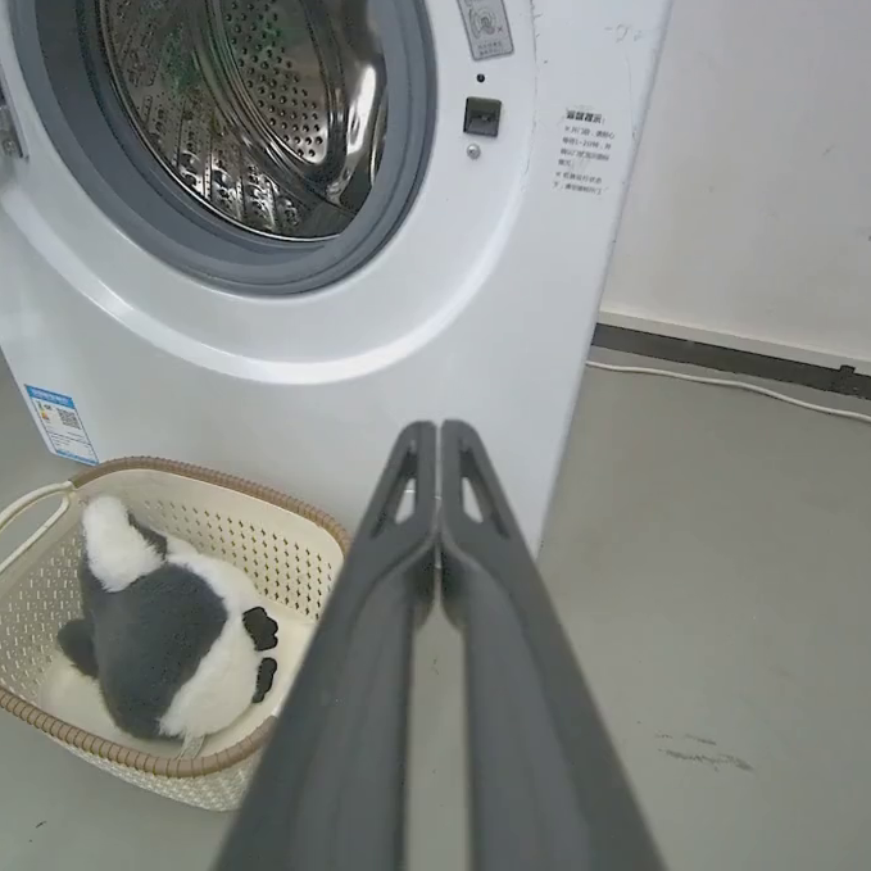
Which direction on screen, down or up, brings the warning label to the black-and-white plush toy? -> down
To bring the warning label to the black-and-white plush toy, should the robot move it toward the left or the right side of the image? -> left
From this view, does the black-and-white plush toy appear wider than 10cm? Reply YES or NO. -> YES
